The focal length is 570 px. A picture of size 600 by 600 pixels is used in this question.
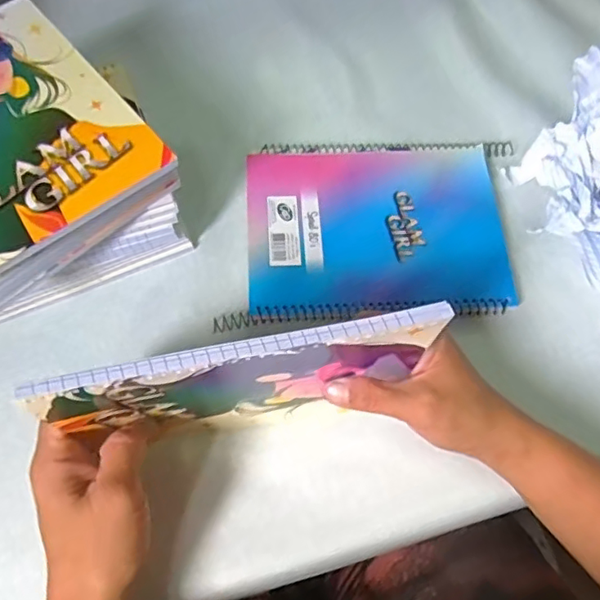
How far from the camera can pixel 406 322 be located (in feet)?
0.86

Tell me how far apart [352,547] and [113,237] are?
26.0cm

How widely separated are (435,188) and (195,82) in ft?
0.78

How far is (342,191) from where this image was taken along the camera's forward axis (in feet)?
1.50

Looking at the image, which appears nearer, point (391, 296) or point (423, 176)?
point (391, 296)

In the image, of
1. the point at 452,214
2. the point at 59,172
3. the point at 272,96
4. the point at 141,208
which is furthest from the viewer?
the point at 272,96

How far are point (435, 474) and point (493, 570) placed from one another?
13.7 cm

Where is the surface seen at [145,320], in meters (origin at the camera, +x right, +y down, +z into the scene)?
(-0.114, 0.015, 0.417)

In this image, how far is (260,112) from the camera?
50.7cm

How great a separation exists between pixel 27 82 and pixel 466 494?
1.296 ft

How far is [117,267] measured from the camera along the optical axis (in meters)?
0.42

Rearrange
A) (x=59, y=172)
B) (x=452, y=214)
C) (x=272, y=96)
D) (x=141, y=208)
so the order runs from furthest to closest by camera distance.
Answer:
1. (x=272, y=96)
2. (x=452, y=214)
3. (x=141, y=208)
4. (x=59, y=172)

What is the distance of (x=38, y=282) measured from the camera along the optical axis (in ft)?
1.19

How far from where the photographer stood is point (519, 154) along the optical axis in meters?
0.48

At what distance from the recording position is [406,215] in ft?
1.47

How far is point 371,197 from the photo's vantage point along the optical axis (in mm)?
455

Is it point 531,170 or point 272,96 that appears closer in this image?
point 531,170

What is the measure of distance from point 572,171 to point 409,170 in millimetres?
124

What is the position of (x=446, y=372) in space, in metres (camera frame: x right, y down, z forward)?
(0.082, 0.041, 0.319)

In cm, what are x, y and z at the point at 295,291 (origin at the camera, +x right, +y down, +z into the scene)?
(-0.3, -0.6, 41.6)

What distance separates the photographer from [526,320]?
16.59 inches

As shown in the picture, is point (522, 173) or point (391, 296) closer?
point (391, 296)

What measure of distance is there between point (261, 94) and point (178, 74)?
0.259 ft
